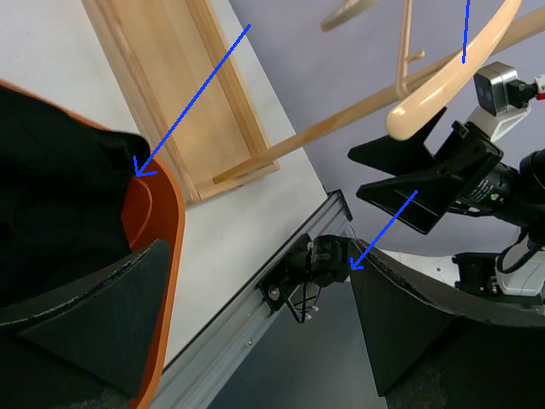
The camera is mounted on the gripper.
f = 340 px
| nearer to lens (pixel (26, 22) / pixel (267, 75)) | pixel (26, 22) |
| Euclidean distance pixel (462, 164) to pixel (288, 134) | 57.7 cm |
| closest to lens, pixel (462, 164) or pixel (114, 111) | pixel (462, 164) |
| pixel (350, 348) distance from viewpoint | 80.2 cm |
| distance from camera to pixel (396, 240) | 89.2 cm |
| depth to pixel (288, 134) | 83.7 cm |
